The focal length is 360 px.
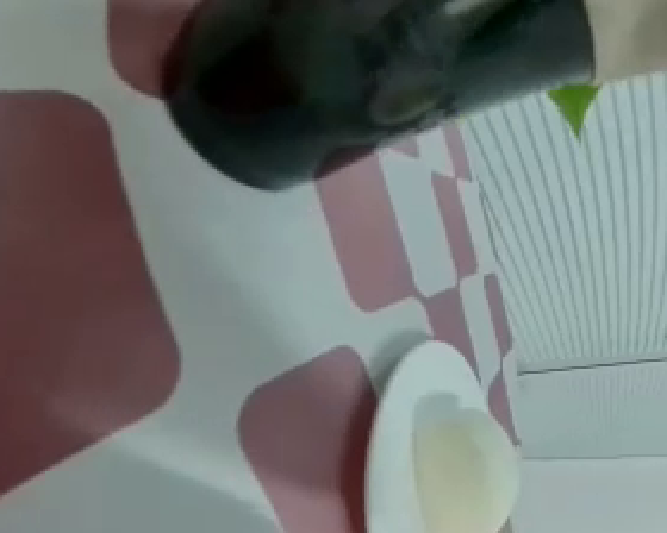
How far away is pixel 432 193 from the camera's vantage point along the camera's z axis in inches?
10.47

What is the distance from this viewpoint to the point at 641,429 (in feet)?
3.189

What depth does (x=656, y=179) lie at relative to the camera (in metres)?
0.391

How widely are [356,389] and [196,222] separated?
0.086 meters

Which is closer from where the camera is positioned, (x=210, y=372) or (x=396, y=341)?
(x=210, y=372)

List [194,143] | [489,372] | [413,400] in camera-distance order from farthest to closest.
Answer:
[489,372]
[413,400]
[194,143]

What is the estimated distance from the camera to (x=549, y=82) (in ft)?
0.261

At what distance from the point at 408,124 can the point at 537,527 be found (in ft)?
7.235

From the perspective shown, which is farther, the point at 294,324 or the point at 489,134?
the point at 489,134

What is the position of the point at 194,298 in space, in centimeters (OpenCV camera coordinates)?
(-4.0, 0.8, 10.5)

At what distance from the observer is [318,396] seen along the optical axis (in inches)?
4.99

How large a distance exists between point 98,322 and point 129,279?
14 mm

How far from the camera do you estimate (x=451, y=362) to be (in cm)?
19.1

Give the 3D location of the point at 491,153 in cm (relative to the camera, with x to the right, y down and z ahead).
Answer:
(20.1, -16.1, 46.5)

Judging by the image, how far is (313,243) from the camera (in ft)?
0.495

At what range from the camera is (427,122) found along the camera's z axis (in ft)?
0.328

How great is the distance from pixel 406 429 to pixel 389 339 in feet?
0.150

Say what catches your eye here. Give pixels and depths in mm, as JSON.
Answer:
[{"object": "plate", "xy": [401, 477], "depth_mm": 133}]
